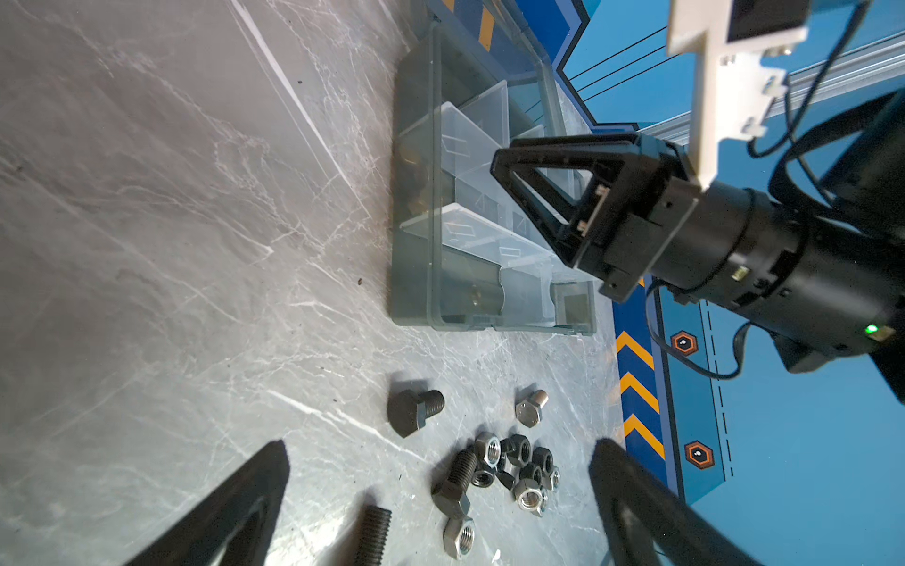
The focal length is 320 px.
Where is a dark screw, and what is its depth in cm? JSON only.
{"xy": [410, 407], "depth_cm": 19.8}
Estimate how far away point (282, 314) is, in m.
0.166
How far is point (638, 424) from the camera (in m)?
0.672
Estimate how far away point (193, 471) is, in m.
0.133
